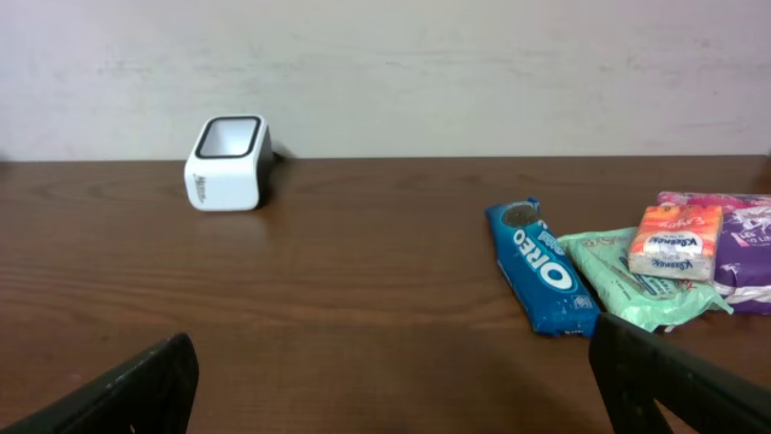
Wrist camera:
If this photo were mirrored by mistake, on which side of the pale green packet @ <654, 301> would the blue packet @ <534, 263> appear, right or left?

right

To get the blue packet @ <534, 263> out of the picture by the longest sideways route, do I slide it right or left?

left

